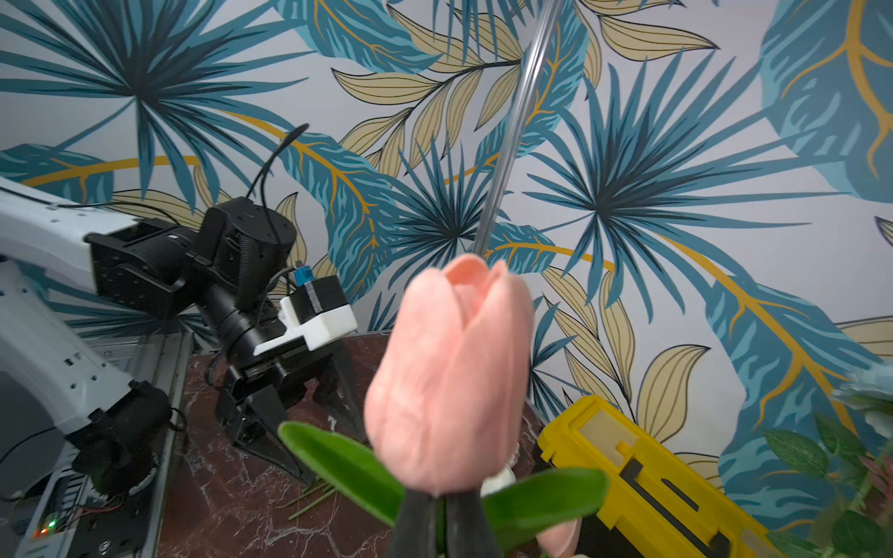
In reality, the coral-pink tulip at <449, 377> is 3.1 centimeters wide.
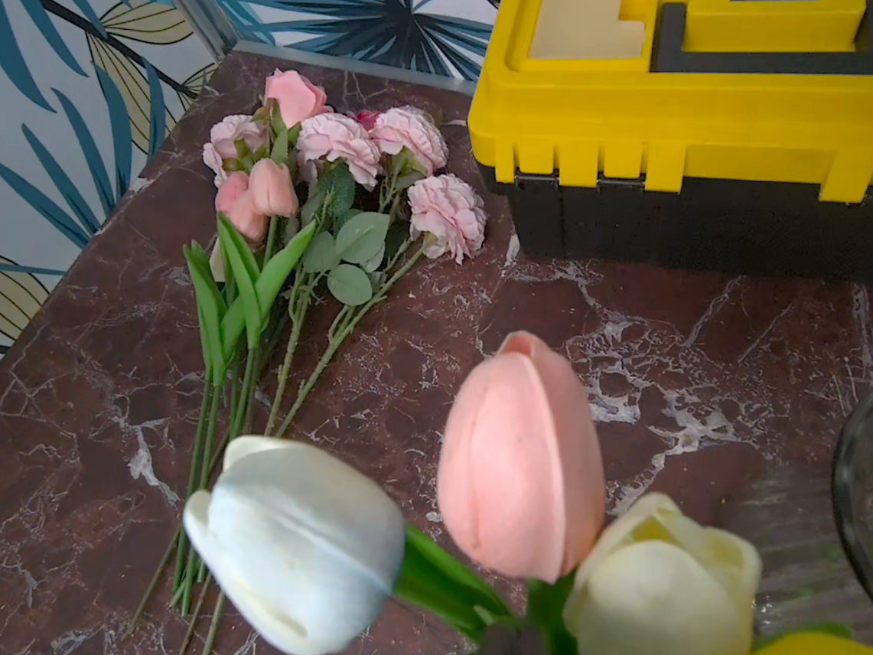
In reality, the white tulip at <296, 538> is 3.9 centimeters wide.
